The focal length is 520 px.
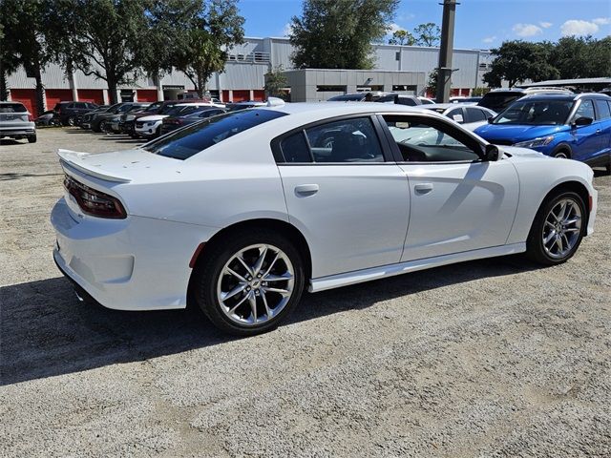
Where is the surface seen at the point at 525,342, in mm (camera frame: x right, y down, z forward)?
(1522, 783, 3617)

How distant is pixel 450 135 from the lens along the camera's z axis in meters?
4.55

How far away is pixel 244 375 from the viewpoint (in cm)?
319

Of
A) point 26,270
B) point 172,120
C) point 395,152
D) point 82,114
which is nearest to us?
point 395,152

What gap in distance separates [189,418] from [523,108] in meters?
9.44

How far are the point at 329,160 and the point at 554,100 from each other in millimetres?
7824

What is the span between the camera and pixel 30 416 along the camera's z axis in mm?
2771

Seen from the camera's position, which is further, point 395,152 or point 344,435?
point 395,152

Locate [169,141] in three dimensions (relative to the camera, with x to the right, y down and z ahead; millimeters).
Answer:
(-1103, -708, 4238)

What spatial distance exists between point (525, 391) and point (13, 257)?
5020 millimetres

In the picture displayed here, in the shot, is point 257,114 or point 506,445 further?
point 257,114

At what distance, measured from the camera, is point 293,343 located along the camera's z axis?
3.62 metres

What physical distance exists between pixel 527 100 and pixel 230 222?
28.9ft

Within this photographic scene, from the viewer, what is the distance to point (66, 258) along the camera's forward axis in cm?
355

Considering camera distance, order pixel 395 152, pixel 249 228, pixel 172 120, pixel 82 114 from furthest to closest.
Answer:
pixel 82 114, pixel 172 120, pixel 395 152, pixel 249 228

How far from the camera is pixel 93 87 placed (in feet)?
180

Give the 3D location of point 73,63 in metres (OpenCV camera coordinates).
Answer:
(-17.67, -12.64, 39.91)

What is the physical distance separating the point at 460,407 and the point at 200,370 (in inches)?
61.3

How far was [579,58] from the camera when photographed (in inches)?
2591

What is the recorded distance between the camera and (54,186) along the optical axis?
391 inches

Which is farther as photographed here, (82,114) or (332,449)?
(82,114)

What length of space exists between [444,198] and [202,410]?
251cm

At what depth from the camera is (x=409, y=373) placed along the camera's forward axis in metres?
3.21
